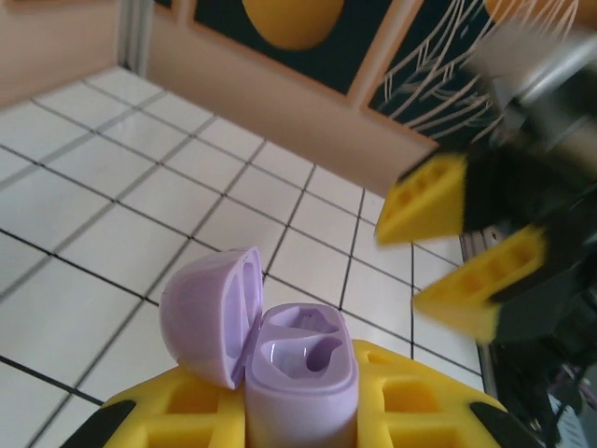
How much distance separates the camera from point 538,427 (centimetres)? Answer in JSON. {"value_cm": 42.5}
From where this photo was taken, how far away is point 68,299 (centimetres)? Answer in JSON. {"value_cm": 33.7}
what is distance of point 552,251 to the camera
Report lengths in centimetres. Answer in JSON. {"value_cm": 15.2}
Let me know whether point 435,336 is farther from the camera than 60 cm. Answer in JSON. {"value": false}
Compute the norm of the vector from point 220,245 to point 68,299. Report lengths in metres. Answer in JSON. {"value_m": 0.169}
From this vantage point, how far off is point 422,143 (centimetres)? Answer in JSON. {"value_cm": 68.0}
